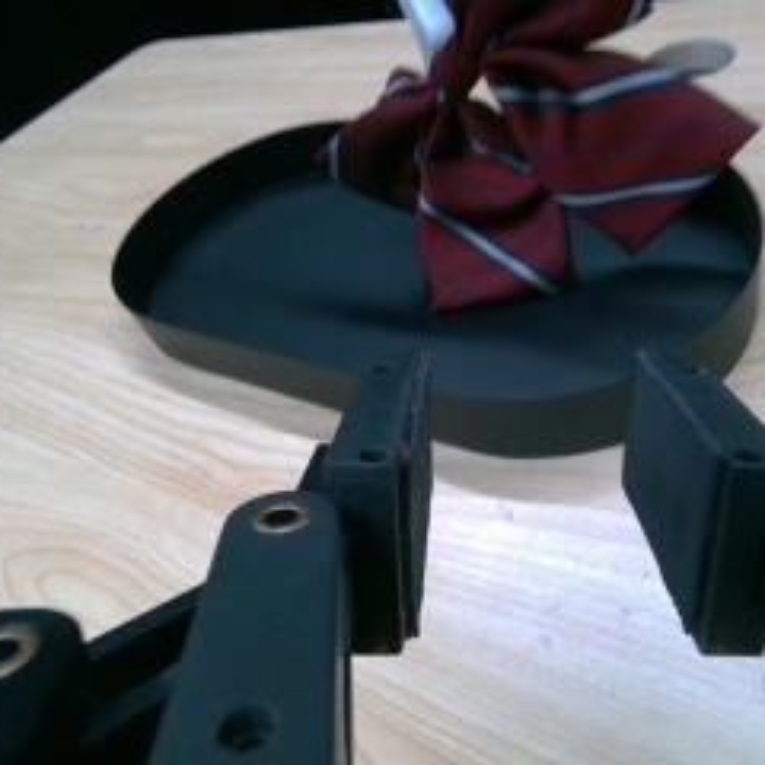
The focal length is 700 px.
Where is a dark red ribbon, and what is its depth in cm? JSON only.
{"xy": [604, 141], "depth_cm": 23.5}
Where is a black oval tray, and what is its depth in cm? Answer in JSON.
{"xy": [266, 266], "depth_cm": 34.1}
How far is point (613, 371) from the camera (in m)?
0.240
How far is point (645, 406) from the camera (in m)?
0.097
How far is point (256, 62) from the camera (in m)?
0.557
